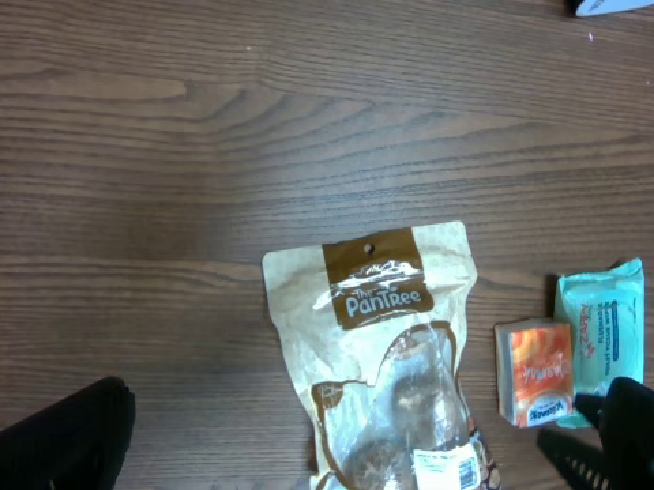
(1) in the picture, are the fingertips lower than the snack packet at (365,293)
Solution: Yes.
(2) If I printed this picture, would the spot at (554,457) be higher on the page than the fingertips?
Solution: No.
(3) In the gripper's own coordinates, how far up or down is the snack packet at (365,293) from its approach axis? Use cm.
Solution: You'd move 9 centimeters down.
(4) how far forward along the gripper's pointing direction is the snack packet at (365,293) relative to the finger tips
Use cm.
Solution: 19 centimeters in the pointing direction.
